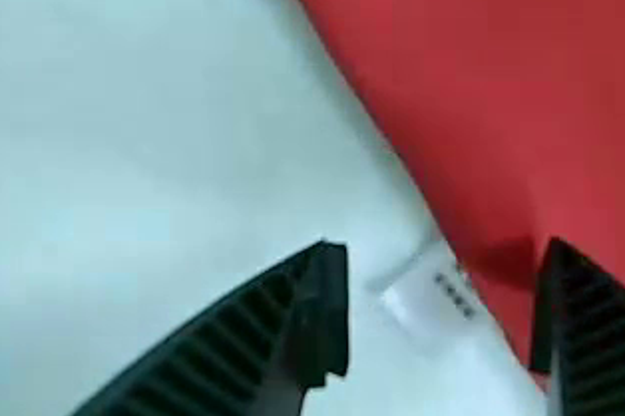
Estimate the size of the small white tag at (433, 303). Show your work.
Real size ≈ 1.4 cm
Endpoints: (408, 265), (457, 338)
Size in the image = √((457 − 408)² + (338 − 265)²) = 88 px
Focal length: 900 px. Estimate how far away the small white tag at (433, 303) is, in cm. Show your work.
Depth = focal length × real size ÷ size in the image = 900 × 1.4 ÷ 88 = 14.3 cm
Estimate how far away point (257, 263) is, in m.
0.14
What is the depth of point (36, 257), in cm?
14.3
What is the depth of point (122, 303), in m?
0.14
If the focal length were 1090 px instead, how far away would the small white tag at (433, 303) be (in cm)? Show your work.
Depth = focal length × real size ÷ size in the image = 1090 × 1.4 ÷ 88 = 17.3 cm
